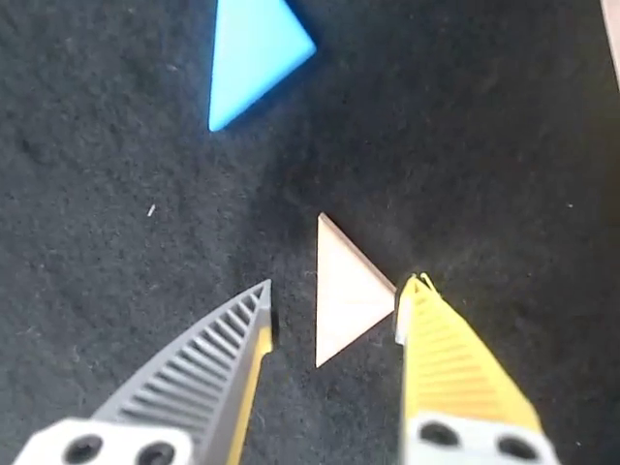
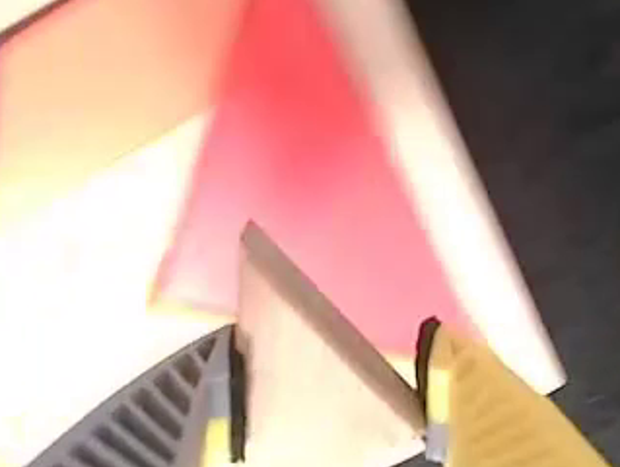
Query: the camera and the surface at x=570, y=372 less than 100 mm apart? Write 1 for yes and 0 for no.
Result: 0
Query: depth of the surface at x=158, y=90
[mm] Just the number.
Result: 150
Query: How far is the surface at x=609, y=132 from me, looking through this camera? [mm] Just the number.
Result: 161
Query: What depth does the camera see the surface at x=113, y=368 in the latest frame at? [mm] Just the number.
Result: 178
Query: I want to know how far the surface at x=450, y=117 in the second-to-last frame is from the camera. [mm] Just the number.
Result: 115
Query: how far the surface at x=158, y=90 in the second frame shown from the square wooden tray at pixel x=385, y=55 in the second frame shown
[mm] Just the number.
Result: 39
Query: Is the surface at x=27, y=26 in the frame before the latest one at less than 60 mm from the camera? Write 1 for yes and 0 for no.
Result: 0
